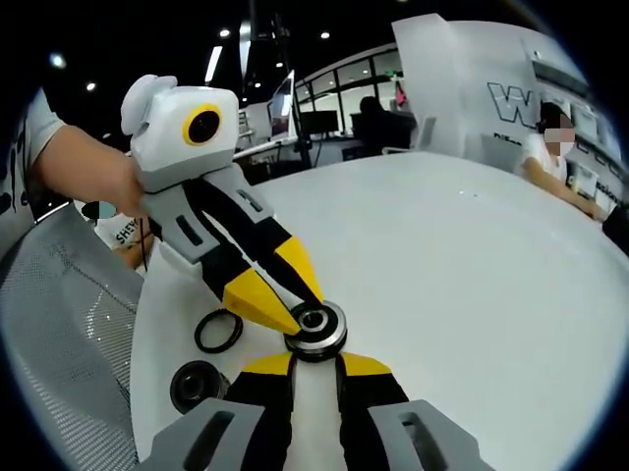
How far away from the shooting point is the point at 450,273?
170mm

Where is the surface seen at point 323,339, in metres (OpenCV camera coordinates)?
(0.005, 0.053, 0.117)

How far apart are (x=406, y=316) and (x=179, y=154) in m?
0.189

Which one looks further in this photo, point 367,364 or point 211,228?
point 211,228

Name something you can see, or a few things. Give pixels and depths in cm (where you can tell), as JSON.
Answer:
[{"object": "loose black rubber ring", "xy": [199, 333]}, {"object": "wheel", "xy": [316, 329], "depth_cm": 12.0}]

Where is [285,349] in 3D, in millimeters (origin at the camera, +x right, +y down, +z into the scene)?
(-21, 69, 132)

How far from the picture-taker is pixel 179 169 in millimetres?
103

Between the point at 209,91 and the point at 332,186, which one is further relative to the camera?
the point at 332,186

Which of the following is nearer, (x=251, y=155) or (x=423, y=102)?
(x=251, y=155)

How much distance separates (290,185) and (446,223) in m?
0.374

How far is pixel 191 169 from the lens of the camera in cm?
11.3

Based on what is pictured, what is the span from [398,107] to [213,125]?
2.464 meters

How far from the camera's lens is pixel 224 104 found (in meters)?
0.098

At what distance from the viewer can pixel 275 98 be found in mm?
689

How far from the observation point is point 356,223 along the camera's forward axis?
279 mm

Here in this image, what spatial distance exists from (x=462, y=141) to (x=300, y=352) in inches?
91.36

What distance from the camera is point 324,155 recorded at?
1886 mm

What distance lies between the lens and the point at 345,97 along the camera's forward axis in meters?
2.978
